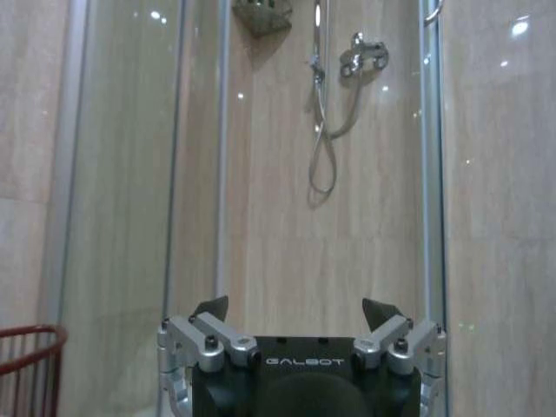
Q1. Looking at this photo, is the spot at pixel (129, 142) farther from the camera than the spot at pixel (304, 62)?
A1. no

Q2. Looking at this photo, is the spot at pixel (491, 76) farther from the camera than the spot at pixel (50, 271)?
A2. yes

Q3. Looking at this photo, is the spot at pixel (453, 191) farther from the camera than the spot at pixel (321, 166)?
A3. no

Q4. Along the viewing direction, how far away is the spot at pixel (380, 85), in centimeters? Answer in a sentence.
A4. The camera sees the spot at pixel (380, 85) at a depth of 124.1 centimeters.

